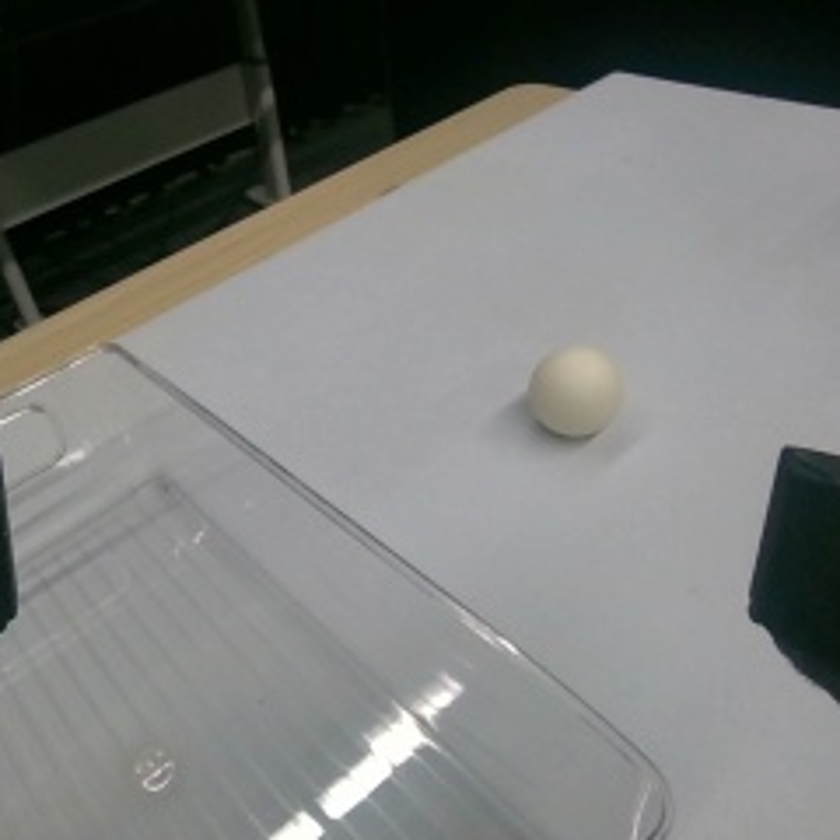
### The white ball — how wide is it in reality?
0.038m.

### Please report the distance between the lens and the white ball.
0.323m.

